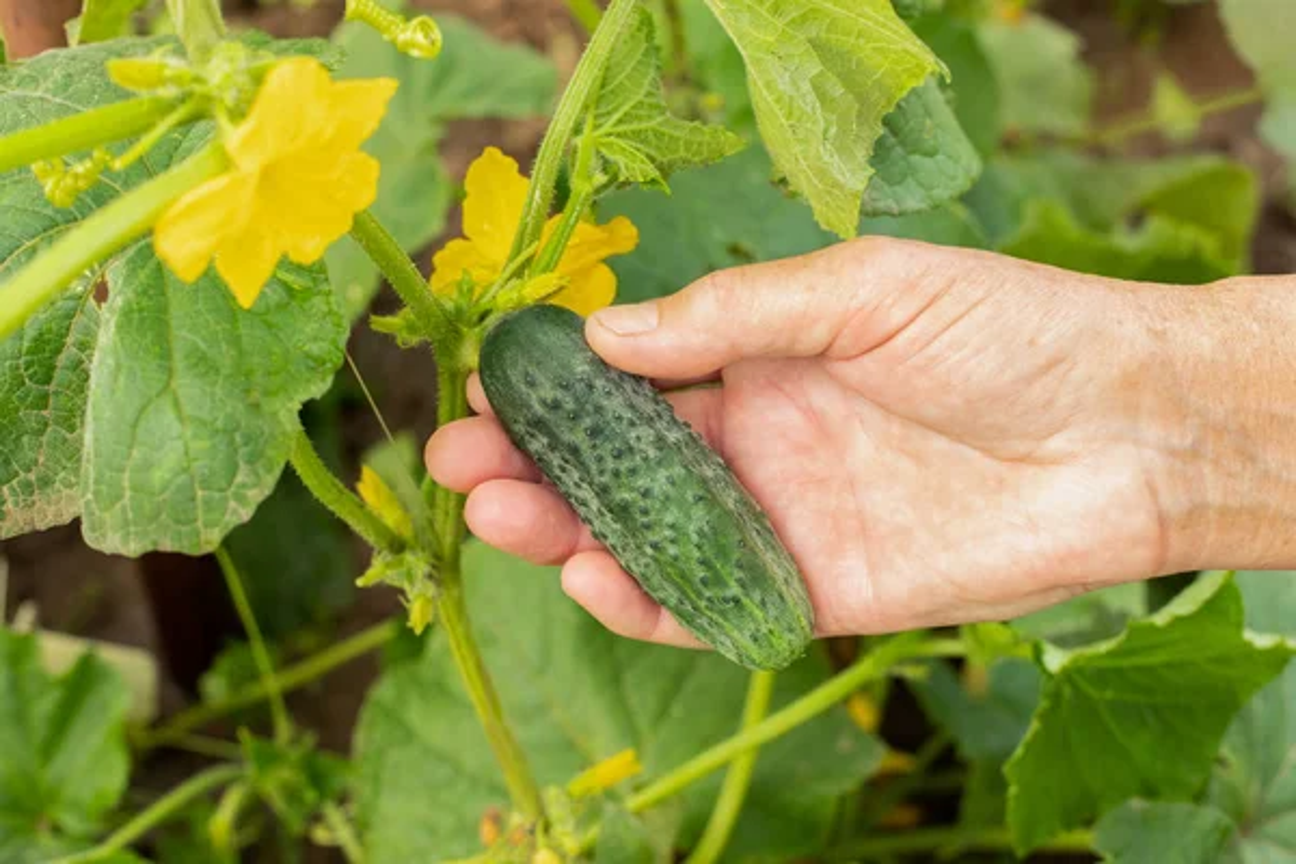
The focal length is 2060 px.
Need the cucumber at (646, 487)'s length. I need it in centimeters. 9.8
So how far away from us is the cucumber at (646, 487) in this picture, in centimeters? 44.7
